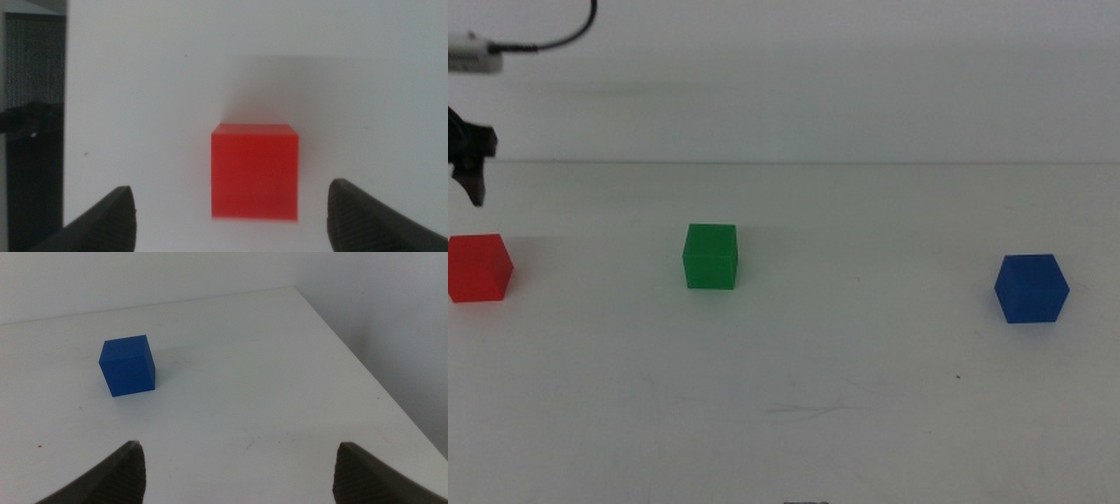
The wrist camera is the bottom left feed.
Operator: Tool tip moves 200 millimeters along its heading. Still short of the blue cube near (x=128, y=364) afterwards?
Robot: yes
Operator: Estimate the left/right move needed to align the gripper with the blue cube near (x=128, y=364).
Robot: 11.6 centimeters to the left
